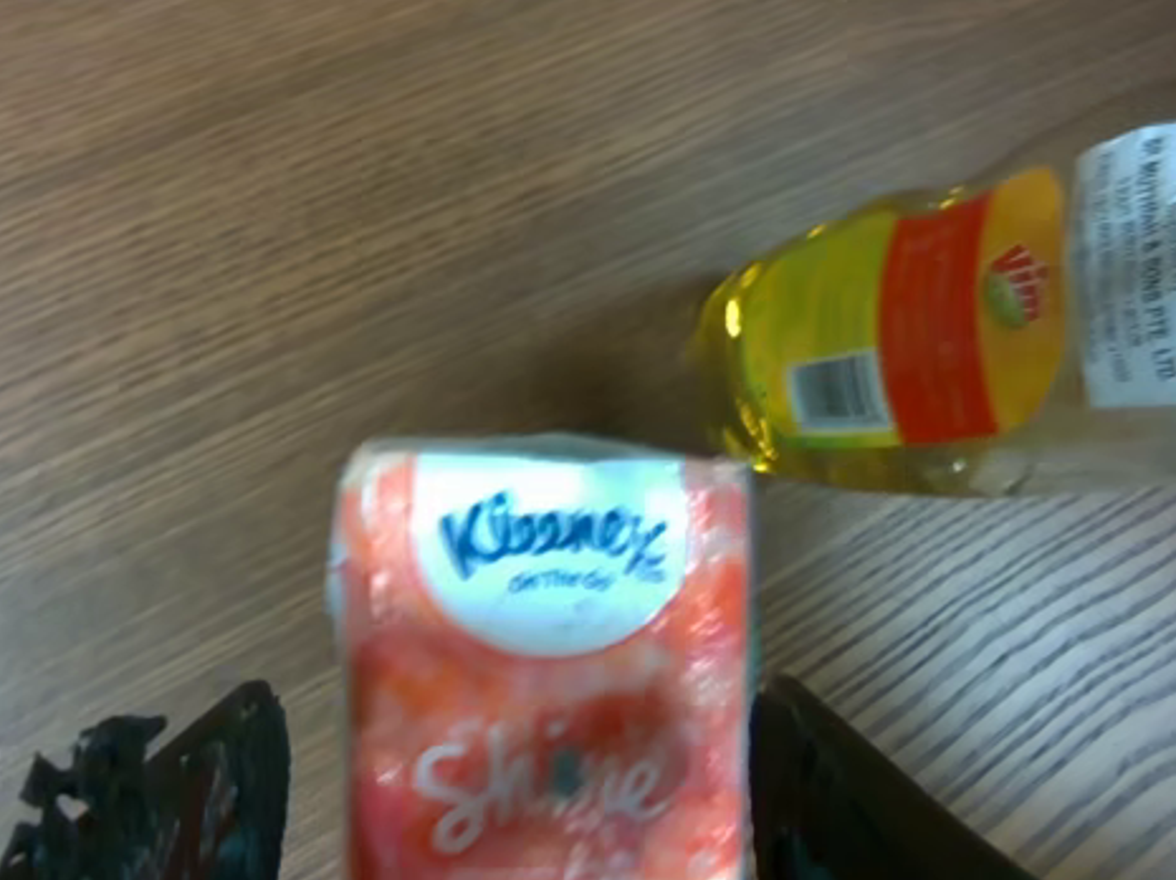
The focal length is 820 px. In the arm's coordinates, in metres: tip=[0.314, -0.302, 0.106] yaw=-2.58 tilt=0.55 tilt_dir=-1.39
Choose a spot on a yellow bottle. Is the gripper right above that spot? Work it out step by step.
Yellow bottle: at (1043, 330)
Spot straight below the gripper: (505, 709)
Error right in the image ~ 0.081 m
Error up in the image ~ 0.051 m
Image right, in the arm's axes = (cos(yaw), sin(yaw)) = (cos(-2.58), sin(-2.58)) = (-0.846, -0.533)
Image up, in the arm's axes = (-sin(yaw), cos(yaw)) = (0.533, -0.846)
Move = error right * image right + error up * image up = 0.081 * (-0.846, -0.533) + 0.051 * (0.533, -0.846) = (-0.041, -0.086) m
Target = tip + move = (0.314, -0.302) + (-0.041, -0.086) = (0.273, -0.388) m
Distance to move = sqrt((-0.041)**2 + (-0.086)**2) = 0.095 m
Lined up (within 0.02 m)? 0.095 >= 0.02, so no
